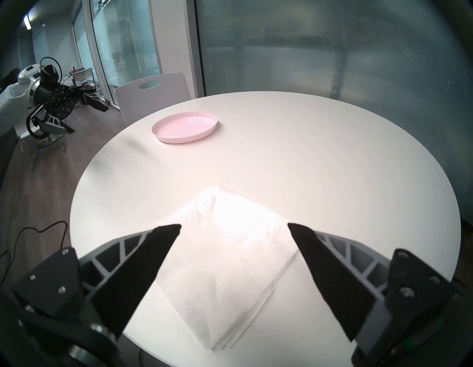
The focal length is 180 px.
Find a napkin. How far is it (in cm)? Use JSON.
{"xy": [224, 265], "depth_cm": 20.9}
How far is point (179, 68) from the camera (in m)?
1.30
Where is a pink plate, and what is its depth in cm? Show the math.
Position in the image: (192, 125)
Edges: (152, 131), (217, 122)
Size in the image = √((217 − 152)² + (131 − 122)²) = 66 px
Actual size ≈ 18.4 cm
Distance = focal length × actual size / size in the image = 180 × 18.4 / 66 = 50.2 cm
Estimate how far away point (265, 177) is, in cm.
33.3
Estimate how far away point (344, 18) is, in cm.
56.2
